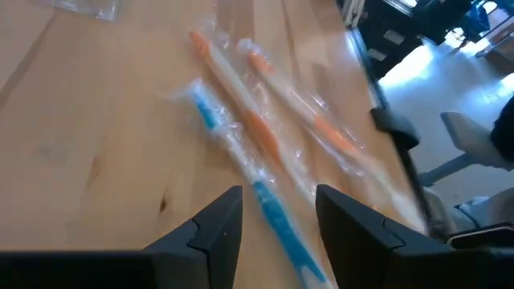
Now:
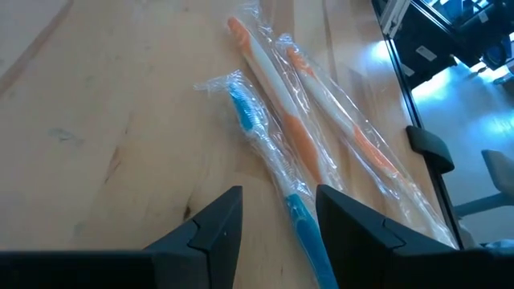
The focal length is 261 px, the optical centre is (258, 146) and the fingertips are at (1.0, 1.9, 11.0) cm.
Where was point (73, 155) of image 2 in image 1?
[58, 166]
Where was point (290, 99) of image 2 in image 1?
[250, 97]
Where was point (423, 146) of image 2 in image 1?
[388, 126]
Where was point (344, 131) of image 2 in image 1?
[305, 120]
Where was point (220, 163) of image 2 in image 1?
[189, 161]
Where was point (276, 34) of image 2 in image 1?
[234, 40]
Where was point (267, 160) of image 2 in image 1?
[232, 154]
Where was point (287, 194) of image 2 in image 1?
[252, 181]
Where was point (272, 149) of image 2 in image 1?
[236, 143]
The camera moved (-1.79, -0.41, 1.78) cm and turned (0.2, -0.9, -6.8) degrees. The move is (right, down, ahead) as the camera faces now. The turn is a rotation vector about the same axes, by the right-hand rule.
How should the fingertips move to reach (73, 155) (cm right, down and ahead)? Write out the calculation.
Match in image 1: (58, 166)
Lens distortion: small
Without the rotation = (58, 166) rotated by (-0.2, 0.9, 6.8) degrees = (63, 143)
Parallax in y = 143 - 155 = -12 px
Pixels from centre = 143 - 146 = -3 px
Depth = (focal length × move down - pixels from centre × move ahead) / parallax = (261 × (-0.41) - (-3) × 1.78) / (-12) = (-107.01 - (-5.34)) / (-12) = -101.67 / (-12) = 8.5 cm
Right of the camera = (x - centre x) × depth / focal length = (73 - 258) × 8.5 / 261 = -6.0 cm
Down from the camera = (y - centre y) × depth / focal length = (155 - 146) × 8.5 / 261 = 0.3 cm
From the fingertips = (right, down, depth) - fingertips = (-6.0, 0.3, 8.5) - (1.0, 1.9, 11.0) = (-7.0, -1.6, -2.5) cm
Between the fingers? no
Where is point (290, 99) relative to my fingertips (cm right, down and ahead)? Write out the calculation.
Match in image 1: (250, 97)
Lens distortion: small
Without the rotation = (250, 97) rotated by (-0.2, 0.9, 6.8) degrees = (260, 98)
Parallax in x = 260 - 290 = -30 px
Pixels from centre = 260 - 258 = 2 px
Depth = (focal length × move right - pixels from centre × move ahead) / parallax = (261 × (-1.79) - 2 × 1.78) / (-30) = (-467.19 - 3.56) / (-30) = -470.75 / (-30) = 15.7 cm
Right of the camera = (x - centre x) × depth / focal length = (290 - 258) × 15.7 / 261 = 1.9 cm
Down from the camera = (y - centre y) × depth / focal length = (99 - 146) × 15.7 / 261 = -2.8 cm
From the fingertips = (right, down, depth) - fingertips = (1.9, -2.8, 15.7) - (1.0, 1.9, 11.0) = (0.9, -4.7, 4.7) cm
Between the fingers? no
